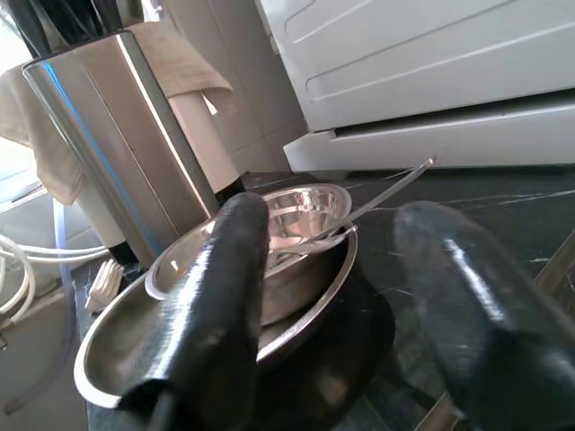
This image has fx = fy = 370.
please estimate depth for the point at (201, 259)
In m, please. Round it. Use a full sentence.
Relative to the camera, the point at (201, 259) sits at a depth of 0.07 m.
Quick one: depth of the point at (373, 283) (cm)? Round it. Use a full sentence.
The estimated depth of the point at (373, 283) from the camera is 24 cm.
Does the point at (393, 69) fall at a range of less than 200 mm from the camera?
No
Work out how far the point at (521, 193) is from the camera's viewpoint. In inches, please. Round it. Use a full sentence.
Along the camera's viewing axis, the point at (521, 193) is 11 in out.
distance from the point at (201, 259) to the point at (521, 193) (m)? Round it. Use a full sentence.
distance from the point at (201, 259) to the point at (521, 193) is roughly 0.28 m
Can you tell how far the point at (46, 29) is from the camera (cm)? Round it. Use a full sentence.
The estimated depth of the point at (46, 29) from the camera is 35 cm.
